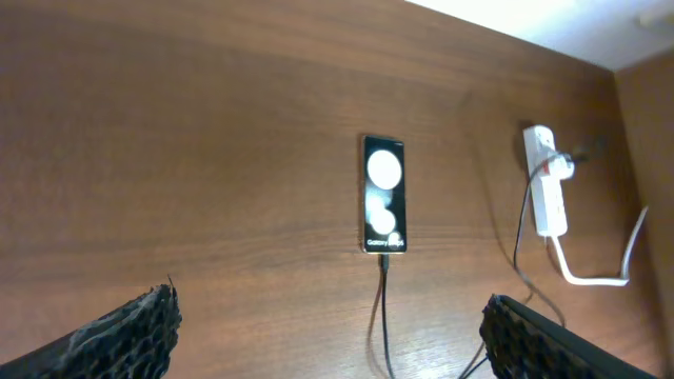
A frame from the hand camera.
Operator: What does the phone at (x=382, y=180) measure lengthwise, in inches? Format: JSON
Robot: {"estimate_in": 6.5}
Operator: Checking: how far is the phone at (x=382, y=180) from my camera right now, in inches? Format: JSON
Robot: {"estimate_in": 19.2}
